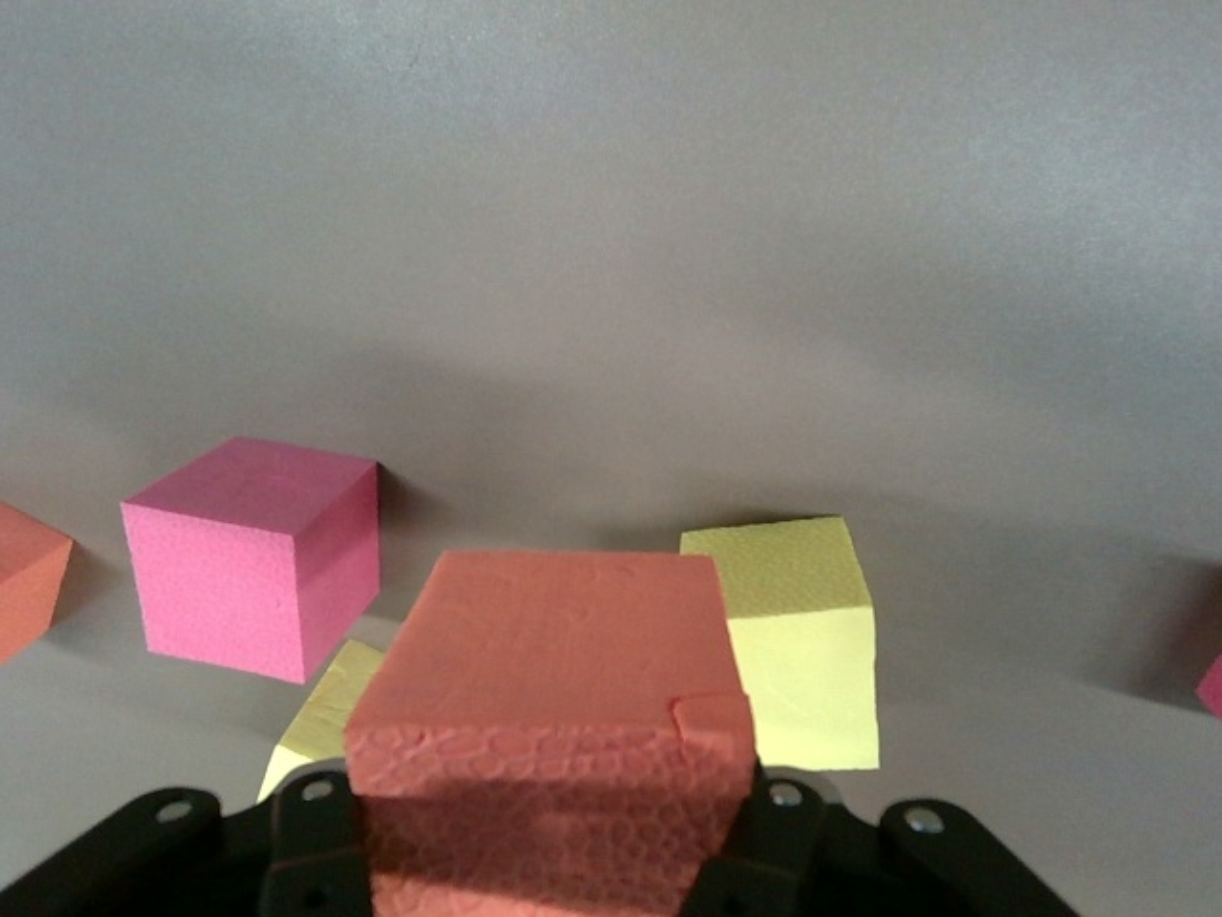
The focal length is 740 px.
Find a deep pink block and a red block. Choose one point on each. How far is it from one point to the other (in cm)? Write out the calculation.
Deep pink block: at (252, 543), depth ≈ 23.3 cm
Red block: at (548, 740), depth ≈ 10.5 cm
Gap in the image plane ≈ 10.7 cm
Depth gap = 23.3 − 10.5 = 12.8 cm
Straight-line distance = √(gap in the image plane² + depth gap²) = √(10.7² + 12.8²) = 16.7 cm
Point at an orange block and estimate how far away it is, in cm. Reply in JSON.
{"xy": [35, 549], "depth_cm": 30.7}
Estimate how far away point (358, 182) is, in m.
0.24
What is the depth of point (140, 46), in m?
0.23
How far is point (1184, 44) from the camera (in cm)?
20.1
